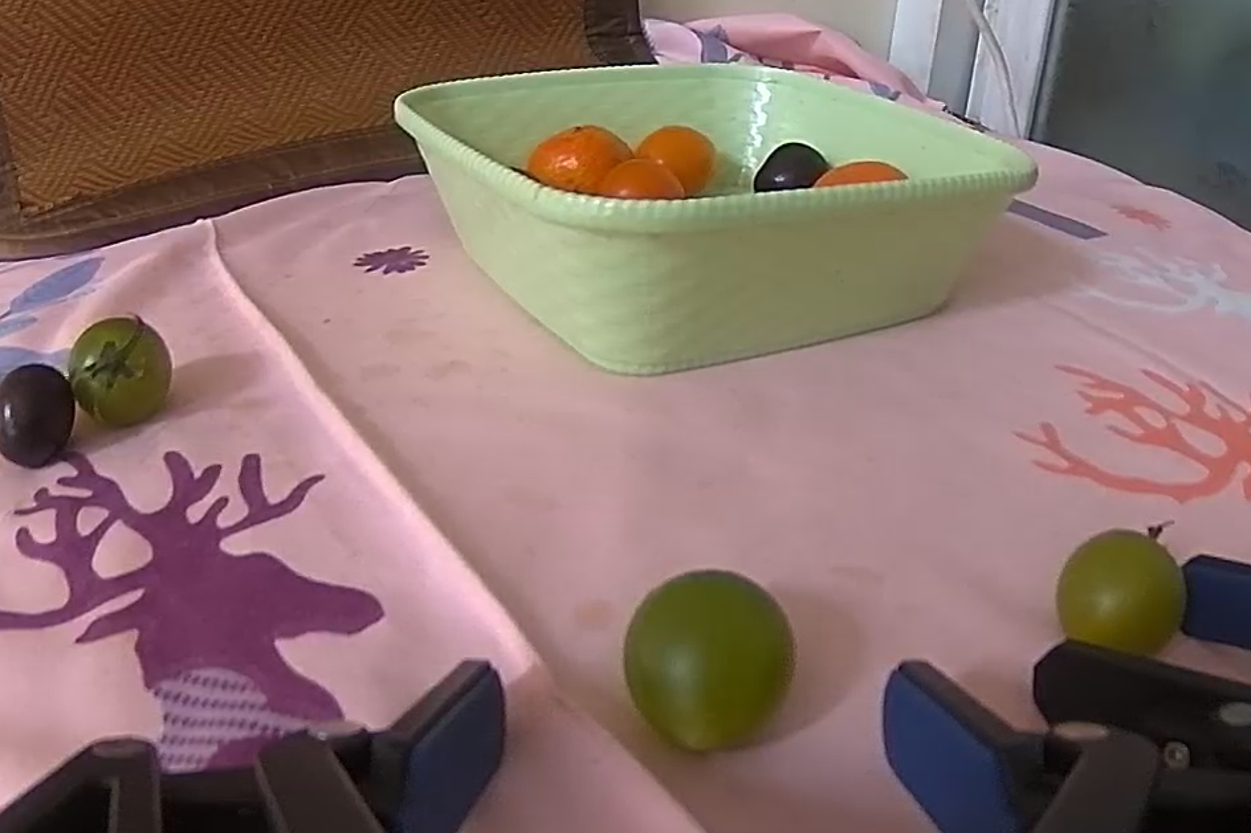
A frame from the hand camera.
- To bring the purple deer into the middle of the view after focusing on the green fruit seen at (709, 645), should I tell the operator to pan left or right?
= left
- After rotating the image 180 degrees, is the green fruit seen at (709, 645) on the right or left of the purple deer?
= left
